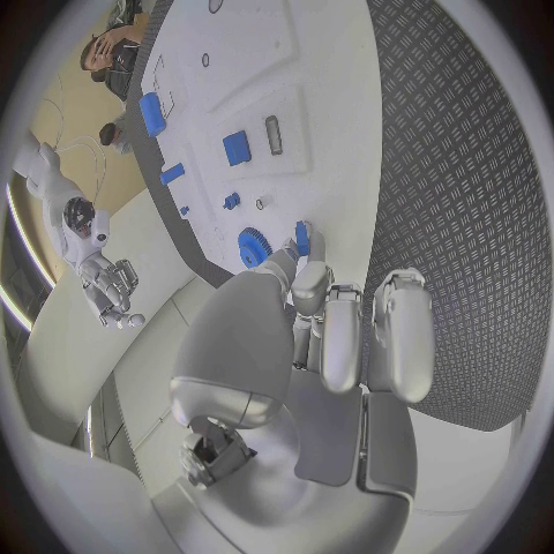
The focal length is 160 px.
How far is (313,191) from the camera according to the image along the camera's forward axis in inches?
4.60

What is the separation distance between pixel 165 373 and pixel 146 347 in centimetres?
33.6

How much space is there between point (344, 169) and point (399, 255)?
0.071 meters

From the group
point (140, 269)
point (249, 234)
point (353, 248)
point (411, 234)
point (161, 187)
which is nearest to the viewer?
point (411, 234)

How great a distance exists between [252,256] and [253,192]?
65 mm

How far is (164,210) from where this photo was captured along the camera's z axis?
0.414m

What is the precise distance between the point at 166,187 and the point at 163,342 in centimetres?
107.2

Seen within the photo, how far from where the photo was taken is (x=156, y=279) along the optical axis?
43.28 inches

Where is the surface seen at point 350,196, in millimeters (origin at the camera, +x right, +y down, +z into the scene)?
(51, -47, 103)

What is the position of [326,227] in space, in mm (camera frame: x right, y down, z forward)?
(40, -34, 130)

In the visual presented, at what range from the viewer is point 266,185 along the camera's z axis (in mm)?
139

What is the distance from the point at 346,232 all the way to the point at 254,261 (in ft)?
0.377

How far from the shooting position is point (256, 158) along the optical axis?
0.124 meters

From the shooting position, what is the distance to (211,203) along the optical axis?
0.209m

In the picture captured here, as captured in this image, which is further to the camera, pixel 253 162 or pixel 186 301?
pixel 186 301

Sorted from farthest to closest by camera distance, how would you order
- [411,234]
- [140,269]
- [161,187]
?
1. [140,269]
2. [161,187]
3. [411,234]

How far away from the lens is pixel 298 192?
0.124m

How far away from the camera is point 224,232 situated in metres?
0.236

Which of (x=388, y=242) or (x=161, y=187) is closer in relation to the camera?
(x=388, y=242)

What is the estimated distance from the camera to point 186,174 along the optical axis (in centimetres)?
19.9

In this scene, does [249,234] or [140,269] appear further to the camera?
[140,269]

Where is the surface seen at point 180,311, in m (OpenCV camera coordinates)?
(-0.809, 0.219, 1.131)

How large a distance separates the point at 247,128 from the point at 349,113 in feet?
0.275
